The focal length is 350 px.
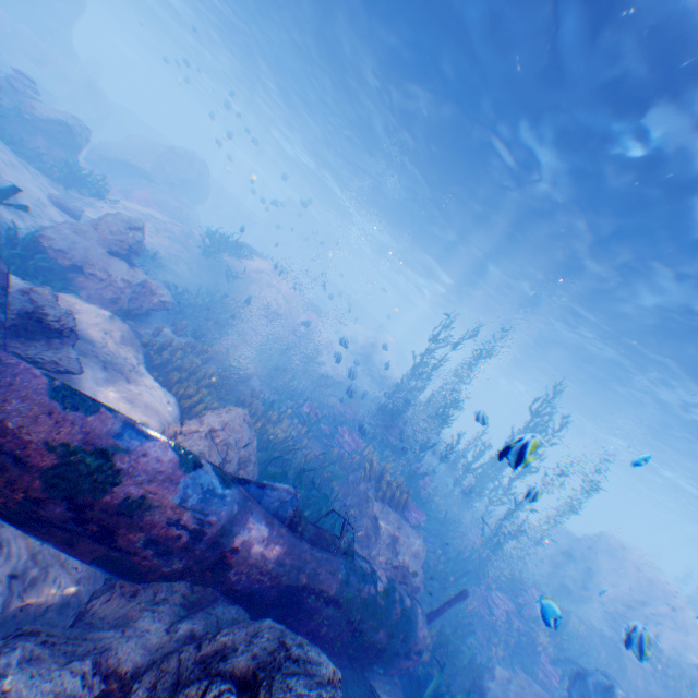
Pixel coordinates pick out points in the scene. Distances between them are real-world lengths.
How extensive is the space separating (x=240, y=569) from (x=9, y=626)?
198 centimetres

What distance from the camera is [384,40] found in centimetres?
1294

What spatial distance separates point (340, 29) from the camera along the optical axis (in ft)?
46.8

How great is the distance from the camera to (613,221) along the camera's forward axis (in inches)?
471

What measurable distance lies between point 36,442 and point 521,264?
2093 centimetres

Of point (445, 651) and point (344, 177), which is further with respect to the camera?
point (344, 177)

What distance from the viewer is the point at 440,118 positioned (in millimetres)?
14195

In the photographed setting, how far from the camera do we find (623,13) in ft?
23.8

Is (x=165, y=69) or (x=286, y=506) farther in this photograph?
(x=165, y=69)

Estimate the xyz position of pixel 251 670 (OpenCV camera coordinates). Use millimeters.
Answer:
(-700, 2303, 2502)

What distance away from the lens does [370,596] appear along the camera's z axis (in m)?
5.50

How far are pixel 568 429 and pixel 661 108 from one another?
46676 mm

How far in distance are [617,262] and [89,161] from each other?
2870cm

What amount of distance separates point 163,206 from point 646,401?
3265cm

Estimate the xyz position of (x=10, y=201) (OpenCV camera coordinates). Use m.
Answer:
(-8.91, -3.89, 9.19)

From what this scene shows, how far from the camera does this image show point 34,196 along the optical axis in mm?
10680

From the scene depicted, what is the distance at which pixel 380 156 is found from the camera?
21.1 metres

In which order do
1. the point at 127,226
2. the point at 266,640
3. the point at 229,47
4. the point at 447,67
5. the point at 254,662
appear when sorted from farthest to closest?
1. the point at 229,47
2. the point at 447,67
3. the point at 127,226
4. the point at 266,640
5. the point at 254,662

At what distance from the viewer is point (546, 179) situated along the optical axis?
12617mm

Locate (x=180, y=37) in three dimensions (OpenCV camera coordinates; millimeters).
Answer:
(-15050, -27811, 31172)

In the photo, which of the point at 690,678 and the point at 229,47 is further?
the point at 229,47

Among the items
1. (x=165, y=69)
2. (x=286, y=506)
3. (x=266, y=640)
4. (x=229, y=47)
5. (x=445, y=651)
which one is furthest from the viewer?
(x=165, y=69)

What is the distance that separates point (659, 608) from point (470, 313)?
2437 centimetres
